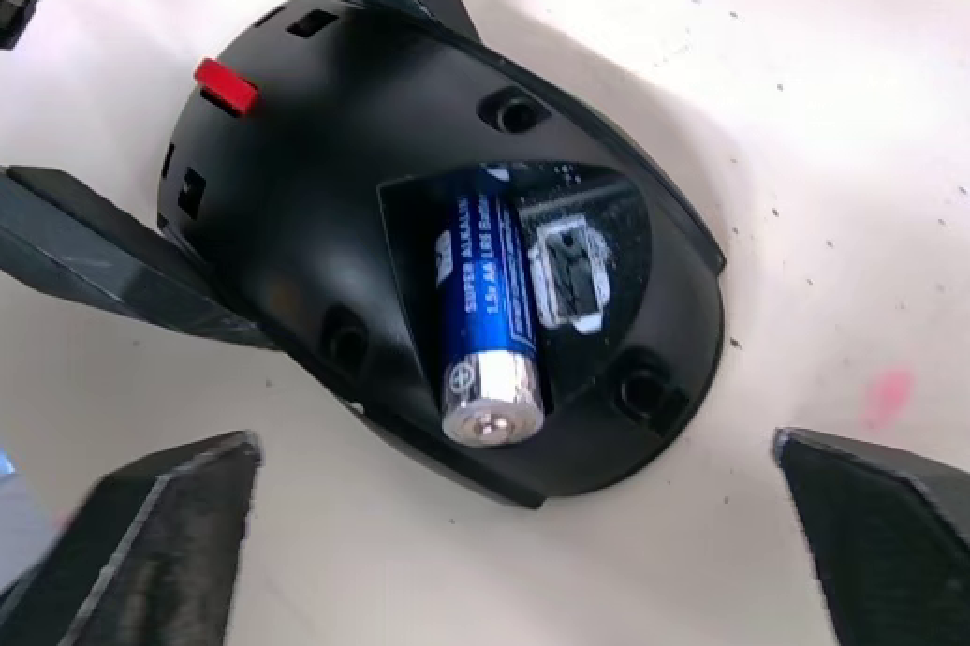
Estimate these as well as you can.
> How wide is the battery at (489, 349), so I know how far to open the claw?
Looks like 14 millimetres.
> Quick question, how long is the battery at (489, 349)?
Probably 40 millimetres.
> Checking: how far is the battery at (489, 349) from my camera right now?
The depth is 109 millimetres.
